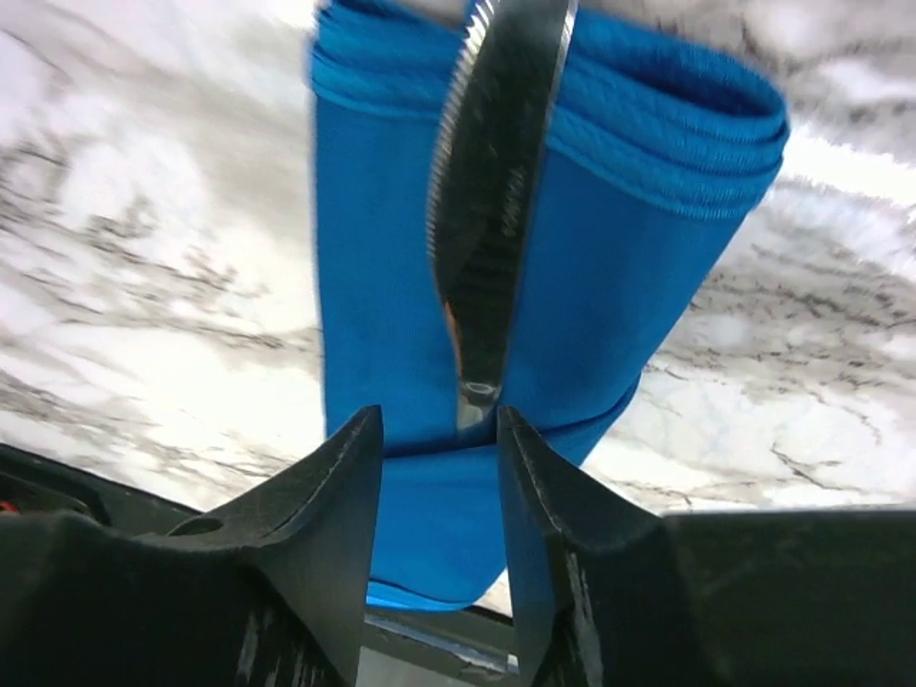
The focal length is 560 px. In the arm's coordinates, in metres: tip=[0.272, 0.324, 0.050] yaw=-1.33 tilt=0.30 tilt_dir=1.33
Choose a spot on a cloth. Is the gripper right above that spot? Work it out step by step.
Cloth: pixel (669, 135)
Going straight down, the gripper lands at: (457, 373)
Offset right in the image ≈ 0.042 m
Offset up in the image ≈ 0.077 m
Image right, in the arm's axes = (cos(yaw), sin(yaw)) = (cos(-1.33), sin(-1.33)) = (0.238, -0.971)
Image up, in the arm's axes = (-sin(yaw), cos(yaw)) = (0.971, 0.238)
Move = offset right · image right + offset up · image up = 0.042 · (0.238, -0.971) + 0.077 · (0.971, 0.238) = (0.085, -0.022) m
Target = tip + move = (0.272, 0.324) + (0.085, -0.022) = (0.357, 0.302) m
Length of the move = √(0.085² + (-0.022)²) = 0.088 m
Lined up (within 0.02 m)? 0.088 ≥ 0.02, so no
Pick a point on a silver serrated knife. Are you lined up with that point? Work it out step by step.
Silver serrated knife: pixel (517, 43)
Going straight down, the gripper lands at: (457, 373)
Offset right in the image ≈ 0.014 m
Offset up in the image ≈ 0.089 m
Image right, in the arm's axes = (cos(yaw), sin(yaw)) = (cos(-1.33), sin(-1.33)) = (0.238, -0.971)
Image up, in the arm's axes = (-sin(yaw), cos(yaw)) = (0.971, 0.238)
Move = offset right · image right + offset up · image up = 0.014 · (0.238, -0.971) + 0.089 · (0.971, 0.238) = (0.090, 0.008) m
Target = tip + move = (0.272, 0.324) + (0.090, 0.008) = (0.362, 0.332) m
Length of the move = √(0.090² + 0.008²) = 0.090 m
Lined up (within 0.02 m)? 0.090 ≥ 0.02, so no
